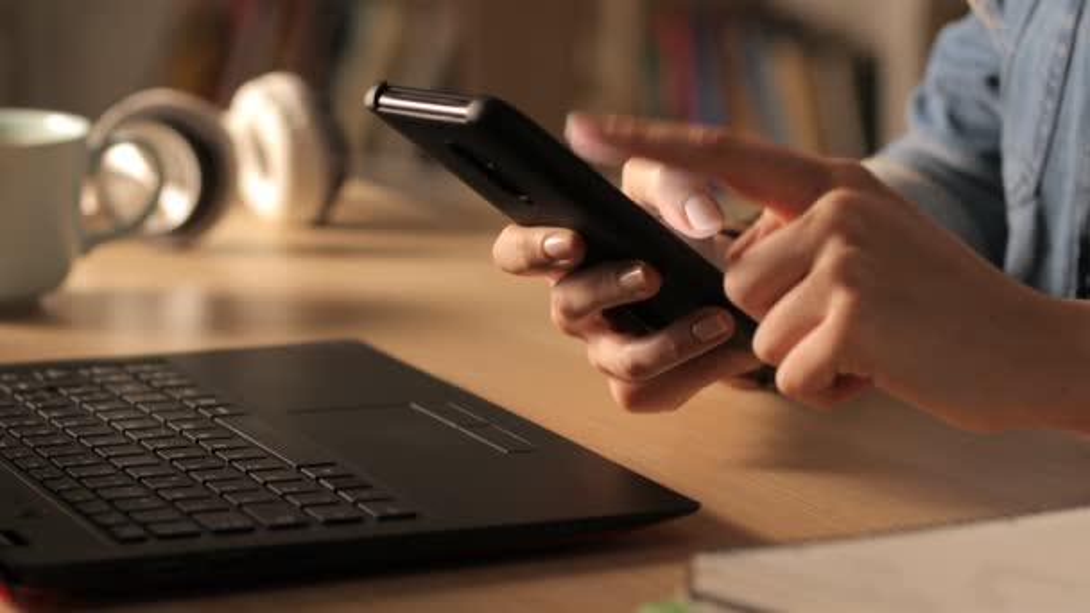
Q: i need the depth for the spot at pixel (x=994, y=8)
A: Roughly 122.5 cm.
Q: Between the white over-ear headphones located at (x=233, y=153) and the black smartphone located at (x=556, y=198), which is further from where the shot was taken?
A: The white over-ear headphones, by depth.
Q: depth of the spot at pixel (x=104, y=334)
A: Its depth is about 115.2 cm.
